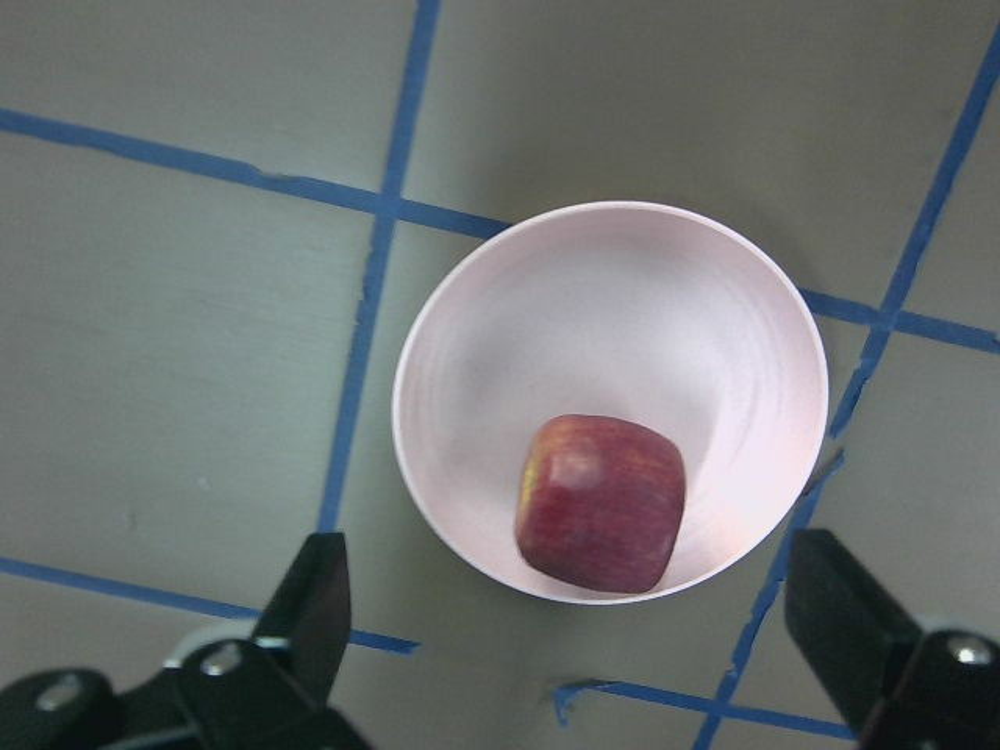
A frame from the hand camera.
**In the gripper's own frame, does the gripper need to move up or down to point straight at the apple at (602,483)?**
Go down.

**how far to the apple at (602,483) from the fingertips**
0.135 m.

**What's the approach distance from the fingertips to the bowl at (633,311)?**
Around 0.190 m to go.

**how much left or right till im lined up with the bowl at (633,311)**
Something like 0.040 m to the right.

